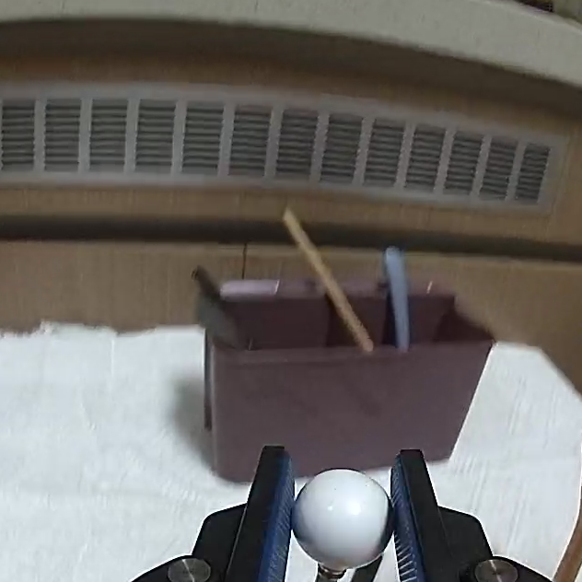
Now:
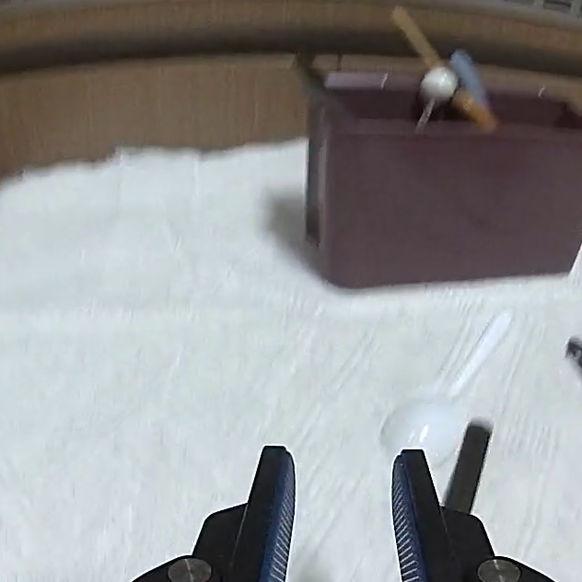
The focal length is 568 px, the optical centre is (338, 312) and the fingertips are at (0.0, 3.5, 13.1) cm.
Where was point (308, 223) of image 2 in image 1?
[206, 415]
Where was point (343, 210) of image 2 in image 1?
[230, 417]
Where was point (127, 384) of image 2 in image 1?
[43, 563]
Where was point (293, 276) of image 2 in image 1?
[189, 469]
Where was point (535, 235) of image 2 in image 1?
[413, 428]
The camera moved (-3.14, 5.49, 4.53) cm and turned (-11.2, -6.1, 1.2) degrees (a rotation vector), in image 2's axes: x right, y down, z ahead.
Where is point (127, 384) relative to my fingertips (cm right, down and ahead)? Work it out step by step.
Match in image 1: (43, 563)
Lens distortion: too large to triangulate
Depth by eye ≈ 26.3 cm
Right of the camera ≈ -10.3 cm
Down from the camera ≈ 3.5 cm
Offset = (right, down, depth) - fingertips = (-10.3, 3.5, 26.3) - (0.0, 3.5, 13.1) = (-10.3, 0.0, 13.2) cm
Is that point where the fingertips would close? no
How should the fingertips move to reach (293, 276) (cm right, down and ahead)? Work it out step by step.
Match in image 1: (189, 469)
Lens distortion: too large to triangulate
Depth by eye ≈ 34.1 cm
Right of the camera = (x - centre x) · depth / focal length = (293 - 338) · 34.1 / 568 = -2.7 cm
Down from the camera = (y - centre y) · depth / focal length = (276 - 312) · 34.1 / 568 = -2.2 cm
Offset = (right, down, depth) - fingertips = (-2.7, -2.2, 34.1) - (0.0, 3.5, 13.1) = (-2.7, -5.7, 21.0) cm
Is that point where the fingertips would close? no
